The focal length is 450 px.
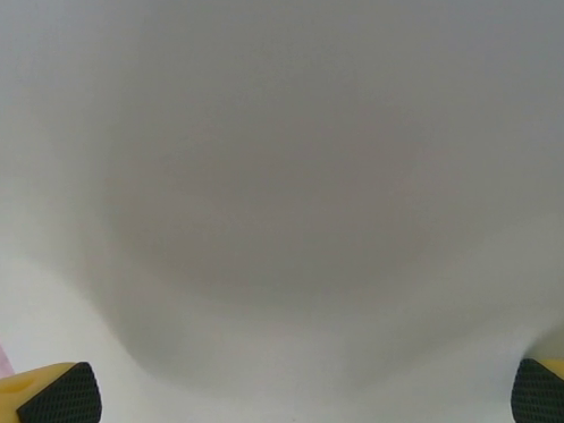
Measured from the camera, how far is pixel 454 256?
0.282ft

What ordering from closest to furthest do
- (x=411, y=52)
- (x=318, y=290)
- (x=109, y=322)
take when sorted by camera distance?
(x=411, y=52) < (x=318, y=290) < (x=109, y=322)

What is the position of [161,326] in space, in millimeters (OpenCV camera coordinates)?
(-31, 30, 117)

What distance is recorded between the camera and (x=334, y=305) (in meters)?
0.099

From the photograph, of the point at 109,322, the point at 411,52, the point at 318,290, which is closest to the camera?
the point at 411,52

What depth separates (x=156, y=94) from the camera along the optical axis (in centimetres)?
9.0

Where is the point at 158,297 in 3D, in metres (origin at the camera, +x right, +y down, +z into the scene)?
(-0.031, 0.022, 0.113)

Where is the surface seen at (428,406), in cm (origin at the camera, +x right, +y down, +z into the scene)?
(3.5, 4.6, 10.3)

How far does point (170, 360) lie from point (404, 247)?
0.072 m

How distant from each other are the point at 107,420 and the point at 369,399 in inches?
3.43

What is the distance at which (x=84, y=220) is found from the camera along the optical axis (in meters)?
0.110

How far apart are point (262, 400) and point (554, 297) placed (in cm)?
7.5

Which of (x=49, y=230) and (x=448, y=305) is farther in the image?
(x=49, y=230)

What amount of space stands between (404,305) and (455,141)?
0.037 meters

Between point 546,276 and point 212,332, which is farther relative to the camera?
point 212,332

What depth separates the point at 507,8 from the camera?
2.63 inches

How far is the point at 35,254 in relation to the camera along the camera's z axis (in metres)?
0.120

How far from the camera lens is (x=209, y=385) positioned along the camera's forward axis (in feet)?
0.399

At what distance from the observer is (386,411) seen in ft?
0.352

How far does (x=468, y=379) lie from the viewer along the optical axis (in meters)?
0.097

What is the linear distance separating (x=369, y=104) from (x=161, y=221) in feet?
0.177

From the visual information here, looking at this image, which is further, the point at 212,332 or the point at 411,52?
the point at 212,332

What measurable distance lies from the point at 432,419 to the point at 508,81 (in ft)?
0.257
